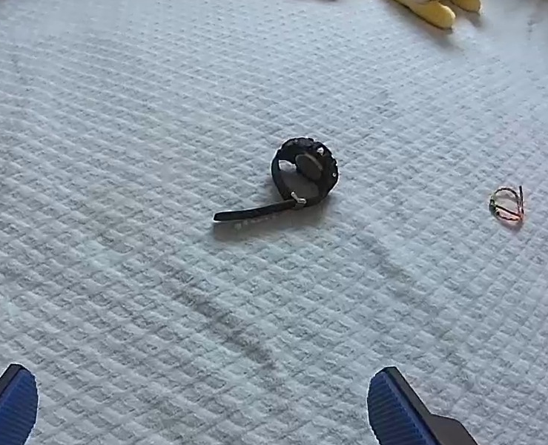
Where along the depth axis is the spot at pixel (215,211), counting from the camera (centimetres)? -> Roughly 44.3 cm from the viewpoint.
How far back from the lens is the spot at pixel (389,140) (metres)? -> The depth is 0.542 m.
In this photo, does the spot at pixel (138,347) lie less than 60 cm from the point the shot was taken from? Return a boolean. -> True
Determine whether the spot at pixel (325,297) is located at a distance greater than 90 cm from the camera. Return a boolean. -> False
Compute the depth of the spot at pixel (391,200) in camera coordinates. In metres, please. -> 0.491 m from the camera.
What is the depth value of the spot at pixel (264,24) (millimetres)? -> 640 mm.
